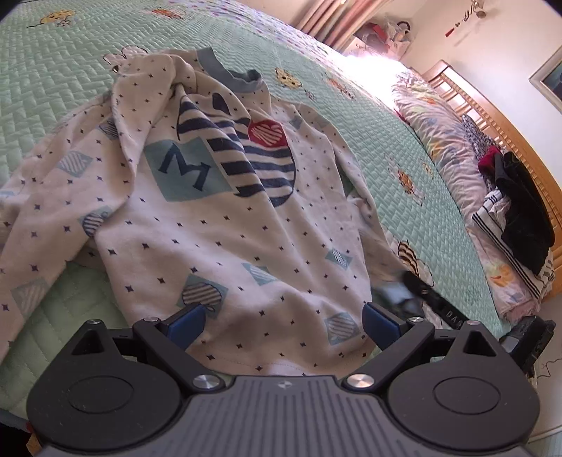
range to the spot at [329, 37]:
184.1 centimetres
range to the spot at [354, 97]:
76.0 centimetres
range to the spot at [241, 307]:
16.5 centimetres
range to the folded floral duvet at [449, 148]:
85.3 centimetres
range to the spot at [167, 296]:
14.6 centimetres
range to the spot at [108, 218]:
14.2 centimetres
